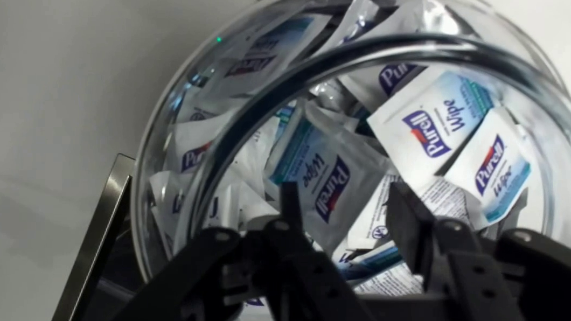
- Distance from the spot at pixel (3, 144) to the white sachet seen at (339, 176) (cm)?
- roughly 33.8 cm
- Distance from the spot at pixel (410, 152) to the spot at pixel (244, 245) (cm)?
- roughly 9.8 cm
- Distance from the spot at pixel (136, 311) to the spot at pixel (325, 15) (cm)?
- roughly 15.4 cm
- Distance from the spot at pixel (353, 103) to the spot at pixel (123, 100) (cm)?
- roughly 24.8 cm
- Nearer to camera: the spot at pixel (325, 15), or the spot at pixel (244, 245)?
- The nearer one is the spot at pixel (244, 245).
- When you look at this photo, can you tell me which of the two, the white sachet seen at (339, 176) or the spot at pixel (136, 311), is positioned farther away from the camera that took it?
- That's the white sachet seen at (339, 176).
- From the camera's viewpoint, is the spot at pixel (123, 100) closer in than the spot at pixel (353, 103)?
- No
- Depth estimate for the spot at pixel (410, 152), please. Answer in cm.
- Close to 18.4 cm.
